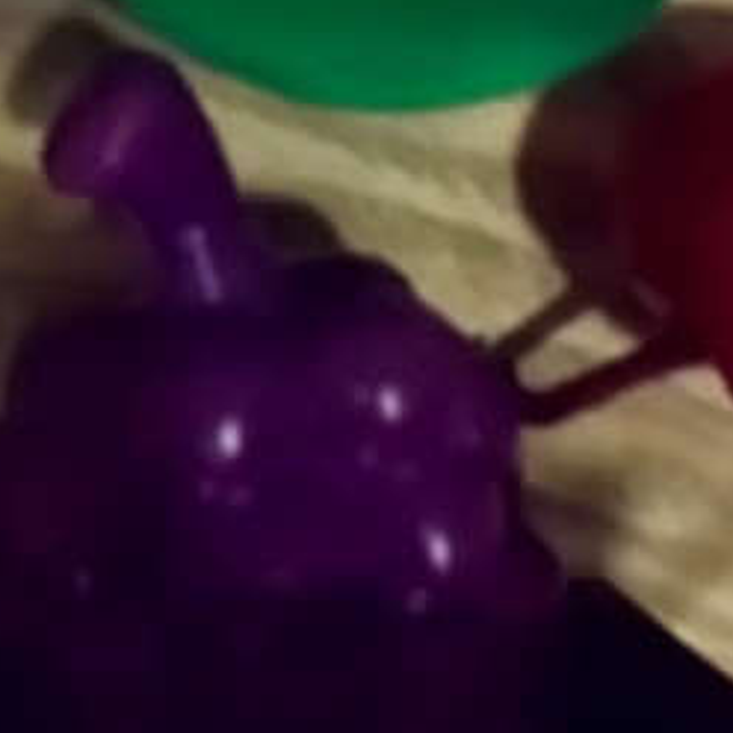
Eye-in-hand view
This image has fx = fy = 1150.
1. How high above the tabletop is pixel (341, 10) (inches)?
It's 2 inches up.
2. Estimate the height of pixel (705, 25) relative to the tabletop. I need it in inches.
It's 0 inches up.
